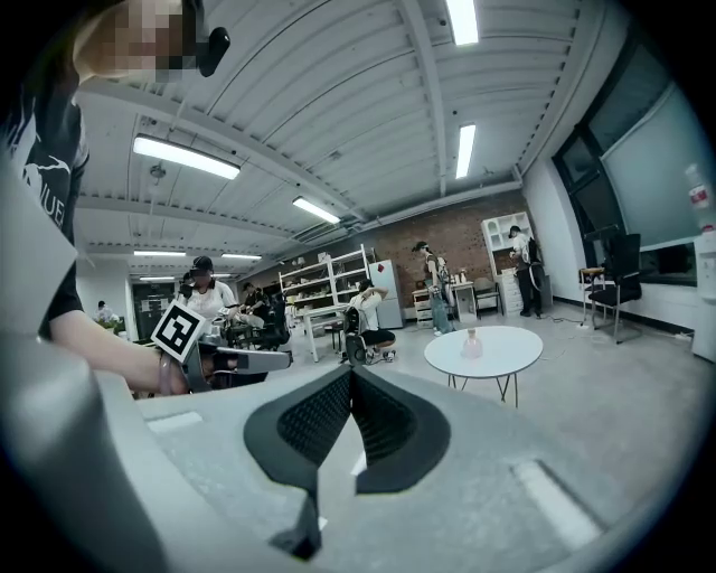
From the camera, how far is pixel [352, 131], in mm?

around 1655 mm

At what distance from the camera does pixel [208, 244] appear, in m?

around 3.60 m

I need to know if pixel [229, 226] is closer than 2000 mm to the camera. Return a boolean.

false

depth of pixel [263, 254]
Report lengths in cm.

around 515 cm

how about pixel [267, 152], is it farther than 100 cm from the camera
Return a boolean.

true

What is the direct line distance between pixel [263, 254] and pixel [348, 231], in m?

around 3.03 m

